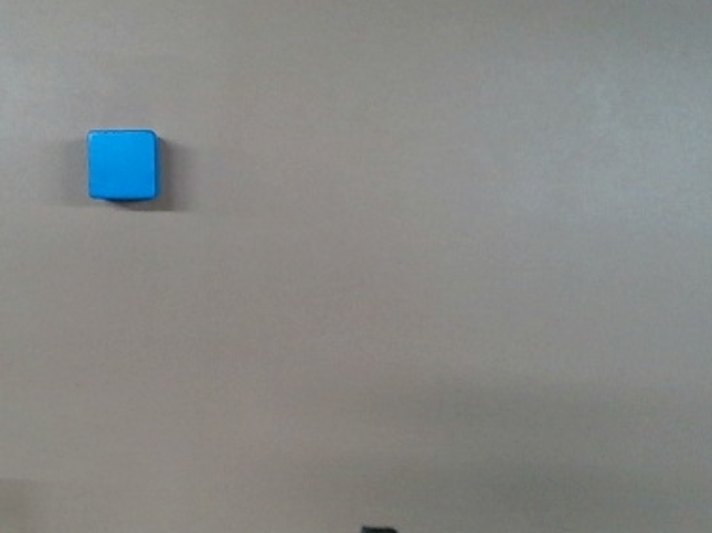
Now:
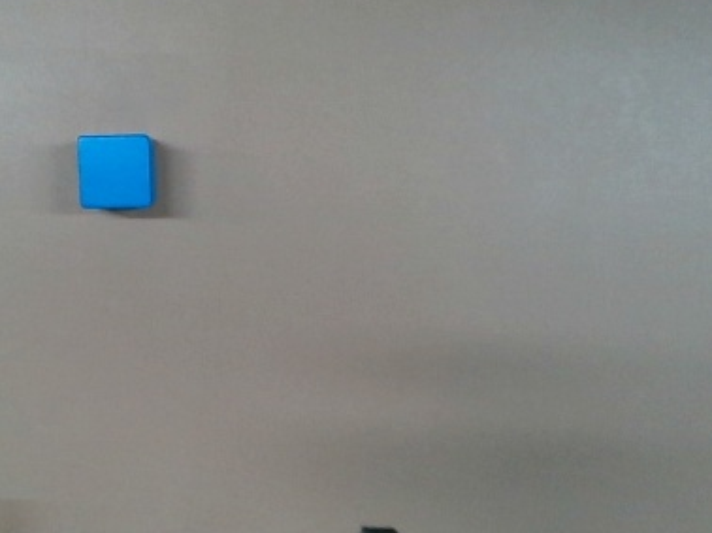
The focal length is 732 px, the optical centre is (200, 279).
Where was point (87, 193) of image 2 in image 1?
[95, 184]
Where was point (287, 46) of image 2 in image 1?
[284, 51]
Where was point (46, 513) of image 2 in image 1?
[49, 492]
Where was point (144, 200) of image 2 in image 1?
[149, 192]
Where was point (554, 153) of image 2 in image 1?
[534, 155]
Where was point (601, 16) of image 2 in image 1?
[578, 28]
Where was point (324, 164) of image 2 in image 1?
[319, 162]
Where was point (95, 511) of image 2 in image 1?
[96, 491]
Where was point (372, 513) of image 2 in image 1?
[361, 496]
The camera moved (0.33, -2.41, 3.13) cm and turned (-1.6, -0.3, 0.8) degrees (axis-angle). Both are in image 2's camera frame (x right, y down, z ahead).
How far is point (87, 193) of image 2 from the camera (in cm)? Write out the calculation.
Same point in image 1: (95, 184)
Lens distortion: small
With the camera's turn undone = (95, 184) rotated by (1.6, 0.3, -0.8) degrees = (97, 165)
Parallax in y = 165 - 193 = -28 px
Pixels from centre = 165 - 279 = -114 px
Depth = (focal length · move down - pixels from centre · move ahead) / parallax = (732 · (-2.41) - (-114) · 3.13) / (-28) = (-1764.12 - (-356.82)) / (-28) = -1407.3 / (-28) = 50.3 cm
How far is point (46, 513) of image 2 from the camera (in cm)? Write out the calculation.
Same point in image 1: (49, 492)
Lens distortion: small
With the camera's turn undone = (49, 492) rotated by (1.6, 0.3, -0.8) degrees = (57, 472)
Parallax in y = 472 - 513 = -41 px
Pixels from centre = 472 - 279 = 193 px
Depth = (focal length · move down - pixels from centre · move ahead) / parallax = (732 · (-2.41) - 193 · 3.13) / (-41) = (-1764.12 - 604.09) / (-41) = -2368.21 / (-41) = 57.8 cm
